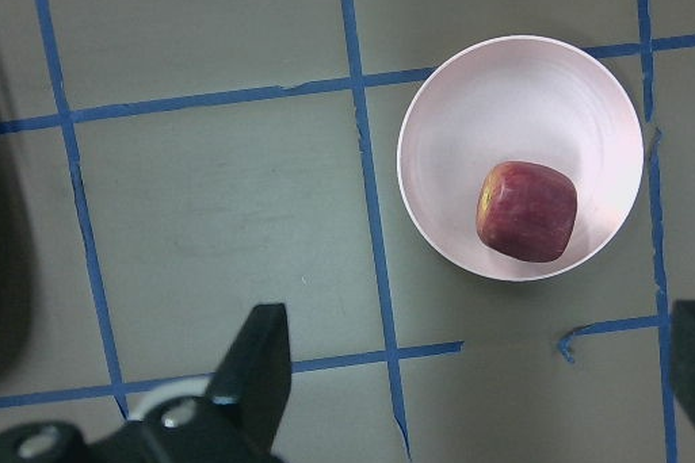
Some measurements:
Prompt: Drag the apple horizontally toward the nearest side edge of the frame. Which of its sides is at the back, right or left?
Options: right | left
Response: left

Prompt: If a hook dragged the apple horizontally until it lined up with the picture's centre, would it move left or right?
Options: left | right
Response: left

